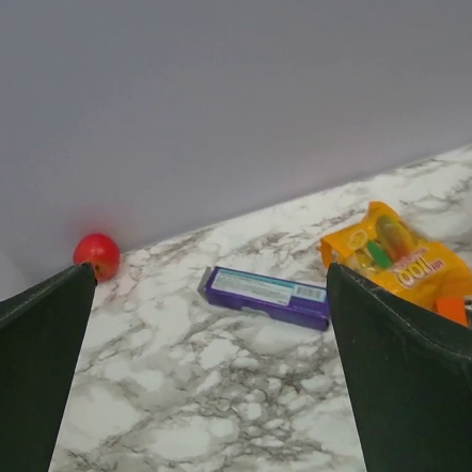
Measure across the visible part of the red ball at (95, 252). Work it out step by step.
Real span ≈ 8.1 cm
Opposite edges: (80, 241), (119, 269)
Apparent span = √((119 - 80)² + (269 - 241)²) = 48 px
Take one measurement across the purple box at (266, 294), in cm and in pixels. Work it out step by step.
Real span ≈ 5.2 cm
Opposite edges: (262, 312), (271, 277)
Apparent span = √((271 - 262)² + (312 - 277)²) = 36 px
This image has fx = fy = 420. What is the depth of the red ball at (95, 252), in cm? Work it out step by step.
Distance from the camera = focal length × real span / apparent span = 420 × 8.1 / 48 = 70.9 cm
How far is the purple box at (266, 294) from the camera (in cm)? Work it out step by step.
Distance from the camera = focal length × real span / apparent span = 420 × 5.2 / 36 = 60.7 cm
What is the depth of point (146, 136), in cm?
62.4
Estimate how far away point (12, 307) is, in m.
0.102
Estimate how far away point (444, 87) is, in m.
0.693
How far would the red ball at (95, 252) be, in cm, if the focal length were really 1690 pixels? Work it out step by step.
Distance from the camera = focal length × real span / apparent span = 1690 × 8.1 / 48 = 285.2 cm
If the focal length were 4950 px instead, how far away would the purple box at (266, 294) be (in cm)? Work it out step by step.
Distance from the camera = focal length × real span / apparent span = 4950 × 5.2 / 36 = 715.0 cm
